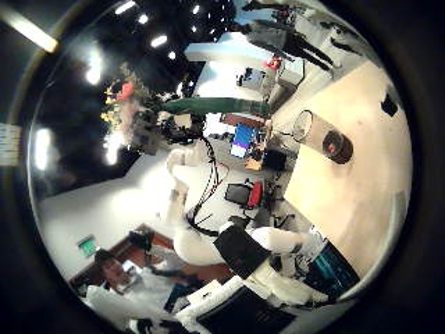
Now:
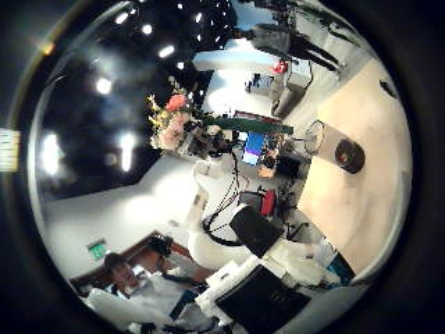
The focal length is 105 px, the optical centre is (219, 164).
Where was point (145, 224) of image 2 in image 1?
[133, 218]
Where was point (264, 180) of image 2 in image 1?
[252, 172]
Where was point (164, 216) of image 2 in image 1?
[151, 209]
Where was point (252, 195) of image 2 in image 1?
[239, 187]
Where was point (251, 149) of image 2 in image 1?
[239, 142]
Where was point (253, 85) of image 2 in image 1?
[245, 79]
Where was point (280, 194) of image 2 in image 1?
[266, 186]
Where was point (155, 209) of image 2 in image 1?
[142, 202]
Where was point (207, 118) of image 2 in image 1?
moved
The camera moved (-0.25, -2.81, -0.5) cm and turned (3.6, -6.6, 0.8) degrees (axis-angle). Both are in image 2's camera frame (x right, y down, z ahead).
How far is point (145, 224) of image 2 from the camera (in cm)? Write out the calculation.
Same point in image 1: (133, 218)
Lens distortion: too large to triangulate
Estimated depth ~ 144.3 cm
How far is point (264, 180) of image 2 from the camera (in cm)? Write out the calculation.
Same point in image 1: (252, 172)
Lens distortion: small
With the camera's turn undone = (252, 172) rotated by (-3.6, 6.6, -0.8) degrees = (266, 179)
Shift in x = 266 - 264 = 2 px, too small to triangulate
Estimated depth ~ 258.9 cm
